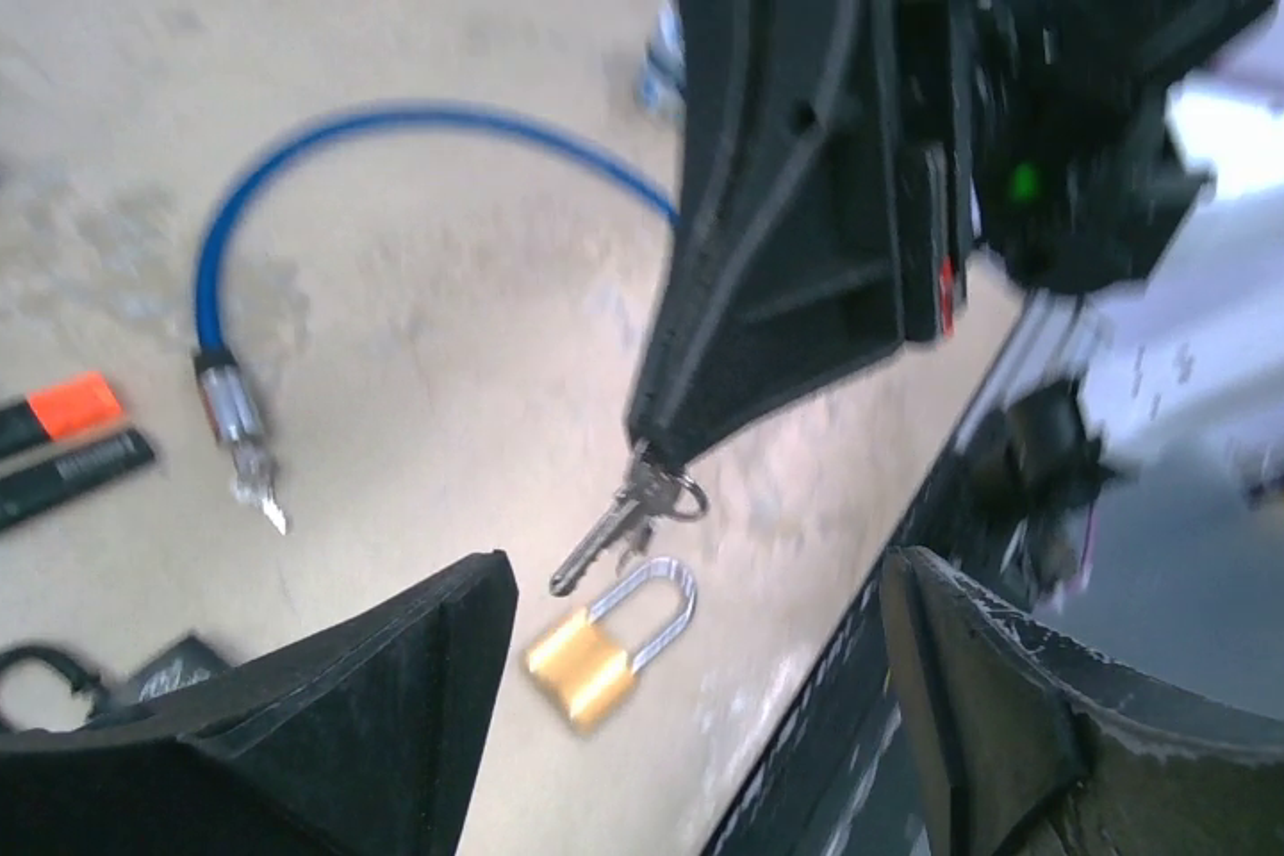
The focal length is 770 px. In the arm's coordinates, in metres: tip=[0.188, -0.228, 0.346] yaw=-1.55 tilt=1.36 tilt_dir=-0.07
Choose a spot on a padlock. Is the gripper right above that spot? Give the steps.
Padlock: pixel (585, 667)
Going straight down, the gripper lands at: (488, 756)
Gap right in the image ≈ 0.046 m
Gap up in the image ≈ 0.050 m
Image right, in the arm's axes = (cos(yaw), sin(yaw)) = (cos(-1.55), sin(-1.55)) = (0.021, -1.000)
Image up, in the arm's axes = (-sin(yaw), cos(yaw)) = (1.000, 0.021)
Move = gap right · image right + gap up · image up = 0.046 · (0.021, -1.000) + 0.050 · (1.000, 0.021) = (0.051, -0.045) m
New position = tip + move = (0.188, -0.228) + (0.051, -0.045) = (0.239, -0.273) m
Distance to move = √(0.051² + (-0.045)²) = 0.068 m
Lined up (within 0.02 m)? 0.068 ≥ 0.02, so no
